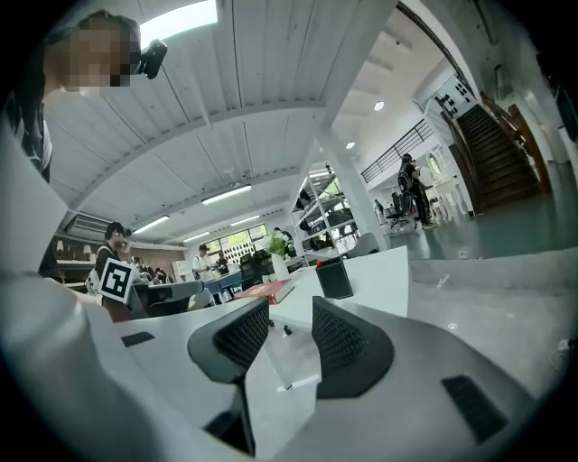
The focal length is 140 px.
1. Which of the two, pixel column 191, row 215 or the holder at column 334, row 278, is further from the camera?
It would be pixel column 191, row 215.
